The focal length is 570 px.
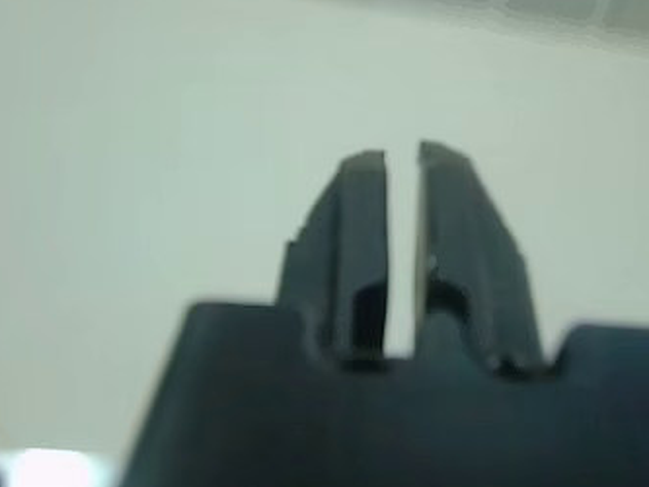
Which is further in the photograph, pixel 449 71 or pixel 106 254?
pixel 449 71

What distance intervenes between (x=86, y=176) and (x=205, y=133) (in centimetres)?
6.7

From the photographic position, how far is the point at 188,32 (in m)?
0.408

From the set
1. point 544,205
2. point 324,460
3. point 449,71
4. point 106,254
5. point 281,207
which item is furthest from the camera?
point 449,71

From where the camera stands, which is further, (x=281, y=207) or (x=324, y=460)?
(x=281, y=207)

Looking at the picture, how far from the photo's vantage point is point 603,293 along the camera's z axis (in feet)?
0.852

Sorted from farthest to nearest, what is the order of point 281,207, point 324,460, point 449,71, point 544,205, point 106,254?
1. point 449,71
2. point 544,205
3. point 281,207
4. point 106,254
5. point 324,460

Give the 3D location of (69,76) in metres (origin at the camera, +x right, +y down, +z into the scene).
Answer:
(-0.134, -0.088, 0.318)

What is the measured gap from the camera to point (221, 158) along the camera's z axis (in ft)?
0.933

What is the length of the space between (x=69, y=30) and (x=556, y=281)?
0.321 meters

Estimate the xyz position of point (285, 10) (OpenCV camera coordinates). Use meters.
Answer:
(-0.035, -0.208, 0.509)

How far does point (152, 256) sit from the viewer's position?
222mm

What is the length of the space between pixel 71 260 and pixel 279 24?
12.88 inches

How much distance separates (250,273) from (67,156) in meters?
0.101

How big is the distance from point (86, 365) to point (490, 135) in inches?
11.33

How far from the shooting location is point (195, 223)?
0.241 meters

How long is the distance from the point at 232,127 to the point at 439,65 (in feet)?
0.797

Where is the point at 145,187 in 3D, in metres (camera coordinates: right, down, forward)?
(-0.075, -0.024, 0.254)

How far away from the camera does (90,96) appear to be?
12.01 inches

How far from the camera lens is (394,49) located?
19.15 inches

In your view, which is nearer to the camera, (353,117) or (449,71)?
(353,117)

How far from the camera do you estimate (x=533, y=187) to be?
1.080ft

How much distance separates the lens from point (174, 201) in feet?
0.820
